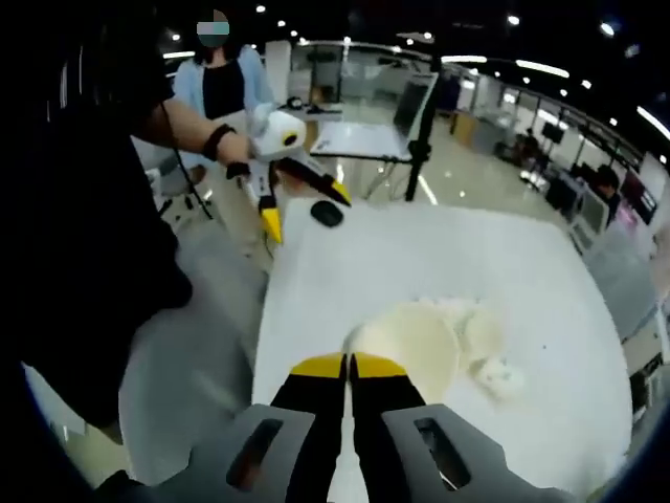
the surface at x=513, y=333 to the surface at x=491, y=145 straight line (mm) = 5205
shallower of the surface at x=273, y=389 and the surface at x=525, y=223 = surface at x=273, y=389
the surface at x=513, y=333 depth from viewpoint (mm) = 348
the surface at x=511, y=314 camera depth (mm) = 381
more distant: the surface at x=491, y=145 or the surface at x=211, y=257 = surface at x=491, y=145
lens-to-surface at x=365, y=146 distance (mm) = 564
